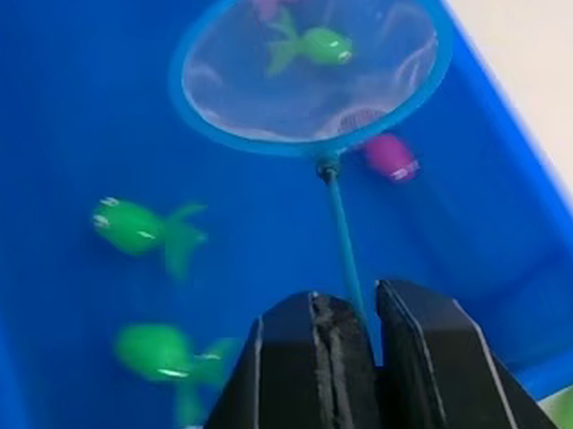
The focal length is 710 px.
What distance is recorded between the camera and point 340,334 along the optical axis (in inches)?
3.06

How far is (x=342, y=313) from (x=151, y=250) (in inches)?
6.32

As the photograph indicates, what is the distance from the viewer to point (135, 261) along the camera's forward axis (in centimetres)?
23.3

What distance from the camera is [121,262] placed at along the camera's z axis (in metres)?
0.23

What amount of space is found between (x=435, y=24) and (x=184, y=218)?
0.10 metres

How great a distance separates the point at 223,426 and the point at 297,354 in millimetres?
11

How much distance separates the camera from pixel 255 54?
0.707 feet

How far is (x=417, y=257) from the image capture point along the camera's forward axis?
0.875 ft

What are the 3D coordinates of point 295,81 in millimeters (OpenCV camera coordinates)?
(3, -39, 208)

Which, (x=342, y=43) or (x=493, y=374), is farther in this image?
(x=342, y=43)

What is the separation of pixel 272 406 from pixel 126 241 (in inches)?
6.72

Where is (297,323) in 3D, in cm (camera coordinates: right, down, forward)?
(0.1, 1.2, 7.8)

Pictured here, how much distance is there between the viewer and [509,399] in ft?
0.21

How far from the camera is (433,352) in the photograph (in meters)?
0.07

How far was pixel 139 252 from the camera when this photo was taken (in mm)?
232

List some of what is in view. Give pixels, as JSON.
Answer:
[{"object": "net", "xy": [313, 58]}]

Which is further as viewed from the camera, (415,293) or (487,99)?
(487,99)
